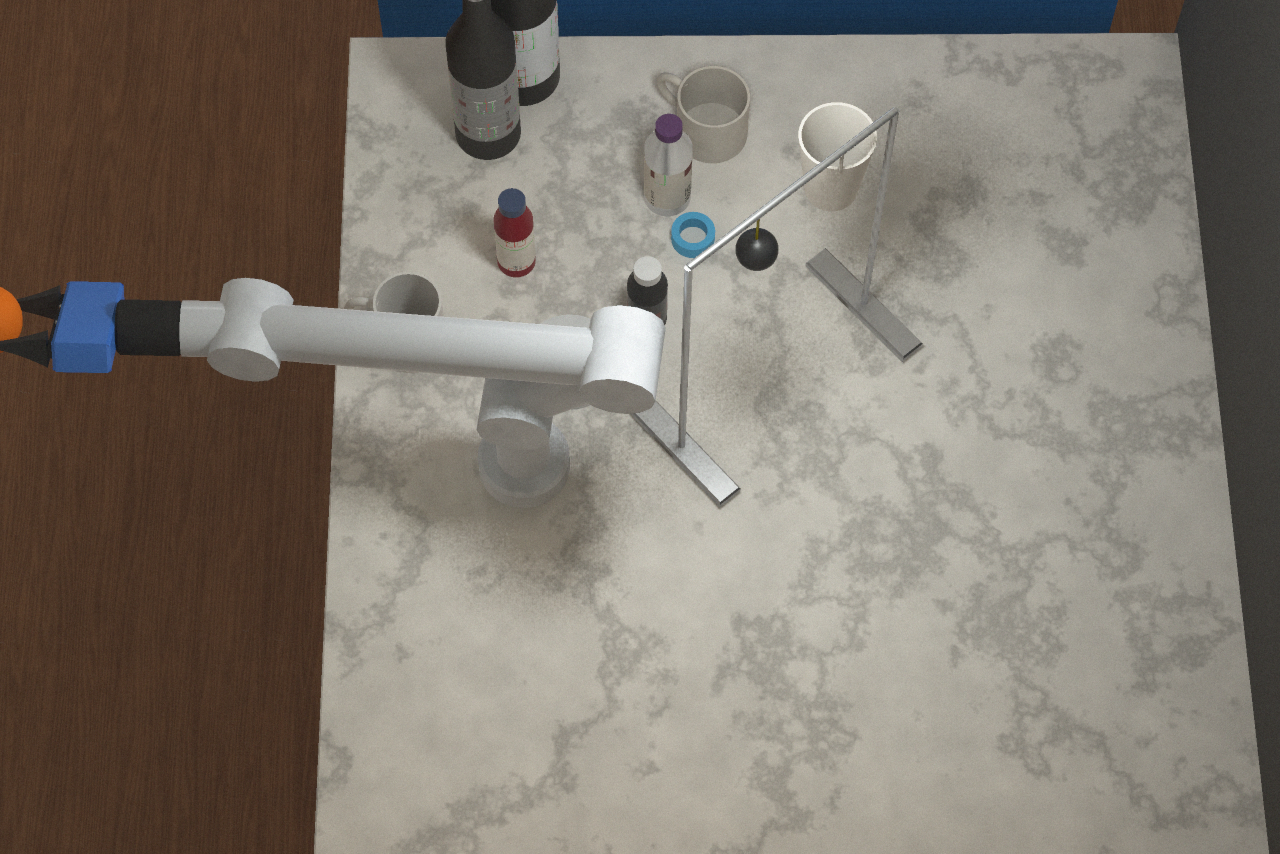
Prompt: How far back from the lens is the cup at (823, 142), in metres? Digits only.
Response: 2.77

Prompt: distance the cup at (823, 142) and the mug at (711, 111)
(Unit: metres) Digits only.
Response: 0.40

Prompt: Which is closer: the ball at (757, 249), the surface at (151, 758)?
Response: ball at (757, 249)

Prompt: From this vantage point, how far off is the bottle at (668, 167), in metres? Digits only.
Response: 3.00

